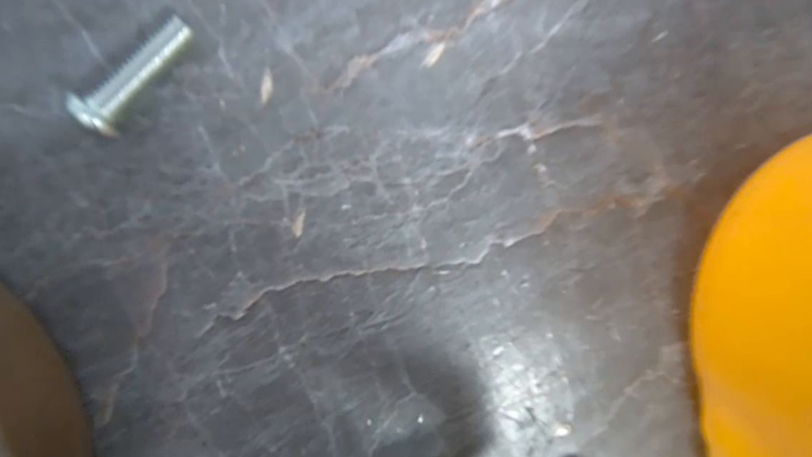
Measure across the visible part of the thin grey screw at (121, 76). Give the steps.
Physical span ≈ 2.3 cm
Endpoints: (84, 124), (169, 16)
Span in the image = √((169 - 84)² + (124 - 16)²) = 137 px
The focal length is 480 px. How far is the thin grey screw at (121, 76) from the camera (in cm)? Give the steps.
Distance from the camera = focal length · physical span / span in the image = 480 · 2.3 / 137 = 8.1 cm
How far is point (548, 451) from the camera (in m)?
0.114
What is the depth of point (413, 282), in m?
0.102
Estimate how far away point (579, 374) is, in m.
0.114
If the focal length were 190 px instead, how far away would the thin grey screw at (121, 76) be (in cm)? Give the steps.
Distance from the camera = focal length · physical span / span in the image = 190 · 2.3 / 137 = 3.2 cm
